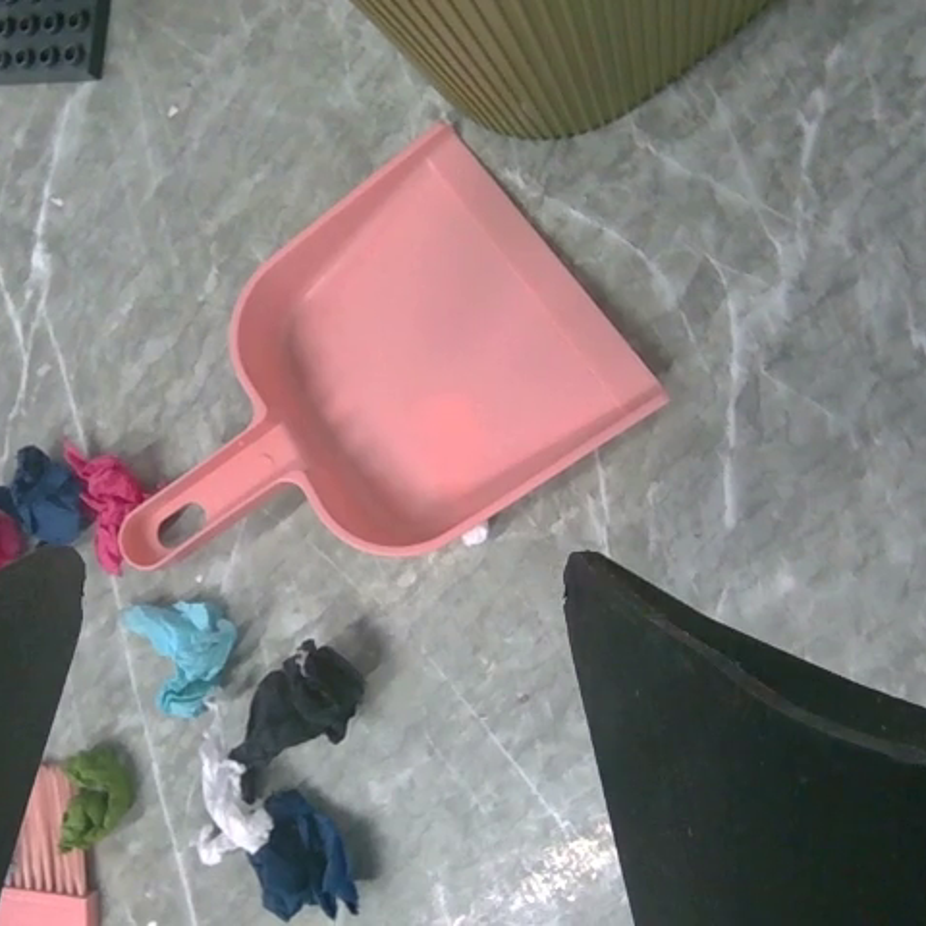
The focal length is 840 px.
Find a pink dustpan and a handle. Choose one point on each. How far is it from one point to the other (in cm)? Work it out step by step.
Pink dustpan: pixel (438, 367), depth ~ 33.9 cm
Handle: pixel (245, 471), depth ~ 33.9 cm
Gap in the image plane ~ 8.9 cm
Depth gap = 33.9 - 33.9 = 0.0 cm
Distance = sqrt(gap in the image plane**2 + depth gap**2) = sqrt(8.9**2 + 0.0**2) = 8.9 cm
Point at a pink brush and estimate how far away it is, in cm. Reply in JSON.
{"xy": [53, 869], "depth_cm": 41.6}
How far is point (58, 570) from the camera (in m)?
0.140
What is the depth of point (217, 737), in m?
0.355
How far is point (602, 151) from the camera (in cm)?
31.6
